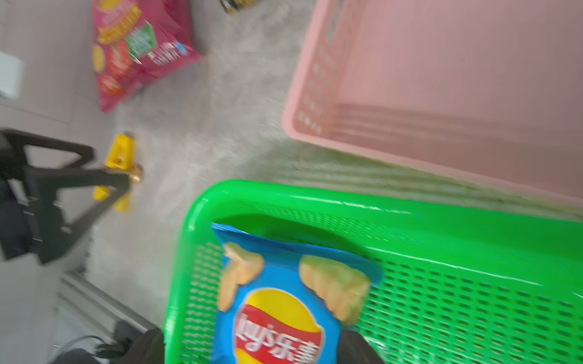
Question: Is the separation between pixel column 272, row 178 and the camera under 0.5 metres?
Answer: Yes.

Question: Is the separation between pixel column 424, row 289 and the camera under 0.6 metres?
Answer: Yes.

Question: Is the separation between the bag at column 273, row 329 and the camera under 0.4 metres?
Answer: Yes.

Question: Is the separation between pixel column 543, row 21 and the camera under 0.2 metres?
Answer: No.

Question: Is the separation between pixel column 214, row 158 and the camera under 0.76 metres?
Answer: Yes.

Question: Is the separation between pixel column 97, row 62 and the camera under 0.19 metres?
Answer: No.

